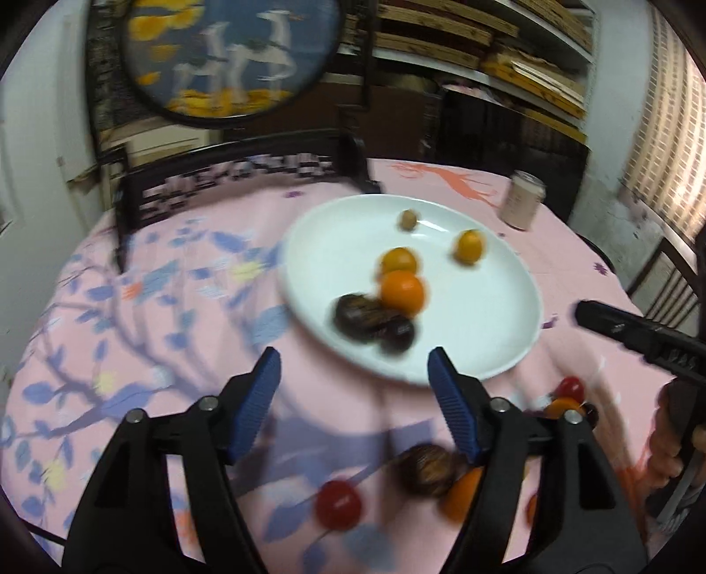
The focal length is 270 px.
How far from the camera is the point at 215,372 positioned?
6.87 inches

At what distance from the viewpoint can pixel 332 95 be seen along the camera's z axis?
2.890ft

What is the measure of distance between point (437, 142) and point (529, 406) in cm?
105.8

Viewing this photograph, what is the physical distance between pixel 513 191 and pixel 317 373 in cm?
40.4

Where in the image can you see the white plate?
(486, 367)

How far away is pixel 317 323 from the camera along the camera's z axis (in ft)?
0.585

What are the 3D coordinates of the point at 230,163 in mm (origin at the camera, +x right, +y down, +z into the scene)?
(-167, -160, 320)

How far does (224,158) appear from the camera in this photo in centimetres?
30.7

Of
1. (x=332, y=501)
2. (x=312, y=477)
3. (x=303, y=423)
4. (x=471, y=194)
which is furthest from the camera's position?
(x=471, y=194)

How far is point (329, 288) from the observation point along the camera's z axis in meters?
0.242

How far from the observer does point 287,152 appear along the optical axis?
0.356 metres

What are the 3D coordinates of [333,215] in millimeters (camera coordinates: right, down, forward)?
(-22, -72, 300)

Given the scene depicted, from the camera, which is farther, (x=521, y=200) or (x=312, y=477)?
(x=521, y=200)

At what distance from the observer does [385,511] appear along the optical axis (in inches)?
4.68

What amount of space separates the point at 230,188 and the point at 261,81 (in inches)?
7.01

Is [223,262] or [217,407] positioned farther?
[223,262]

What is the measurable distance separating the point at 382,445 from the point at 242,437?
116 millimetres

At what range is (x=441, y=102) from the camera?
2.799 ft
